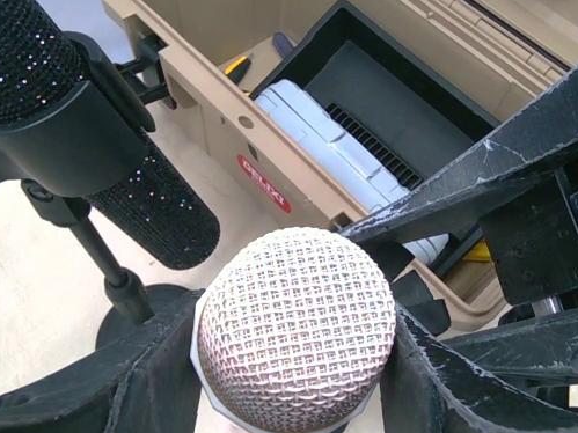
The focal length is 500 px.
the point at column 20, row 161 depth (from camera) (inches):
7.2
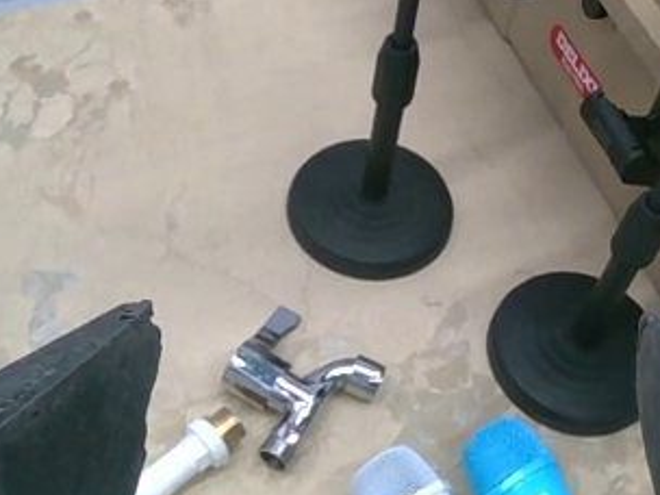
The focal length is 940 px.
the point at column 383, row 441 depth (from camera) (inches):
20.9
